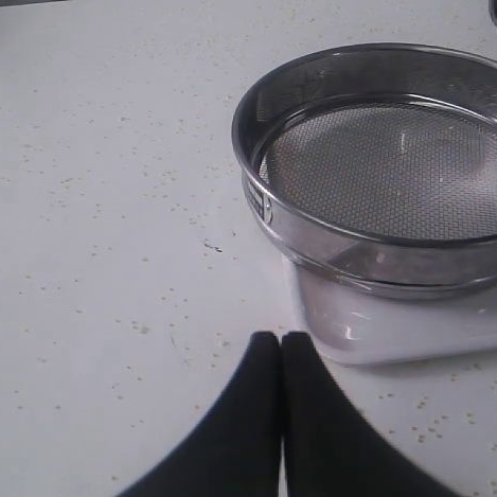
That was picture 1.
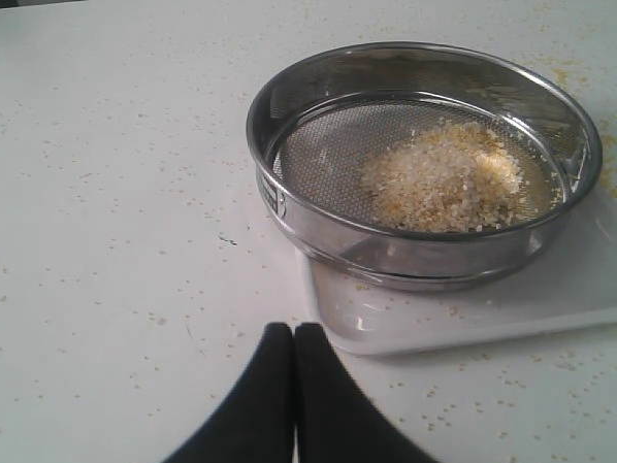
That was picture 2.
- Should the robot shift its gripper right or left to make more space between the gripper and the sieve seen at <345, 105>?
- left
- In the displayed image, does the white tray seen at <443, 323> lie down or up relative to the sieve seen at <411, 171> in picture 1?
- down
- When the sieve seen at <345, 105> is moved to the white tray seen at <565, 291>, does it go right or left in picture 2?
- right
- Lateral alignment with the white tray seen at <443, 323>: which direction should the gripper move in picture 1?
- right
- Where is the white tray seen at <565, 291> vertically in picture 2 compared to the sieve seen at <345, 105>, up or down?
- down
